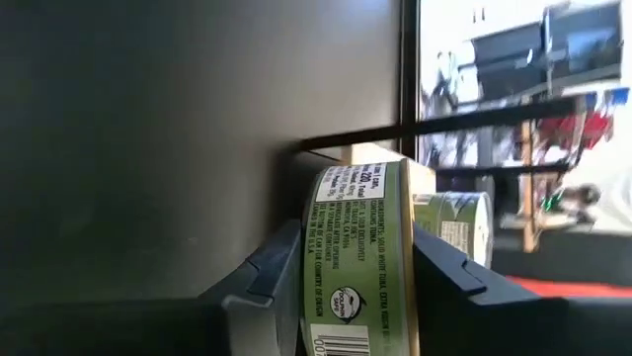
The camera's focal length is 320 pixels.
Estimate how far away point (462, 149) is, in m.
2.747
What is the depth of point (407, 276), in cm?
8.2
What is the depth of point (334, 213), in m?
0.095
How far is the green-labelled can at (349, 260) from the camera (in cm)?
8.7
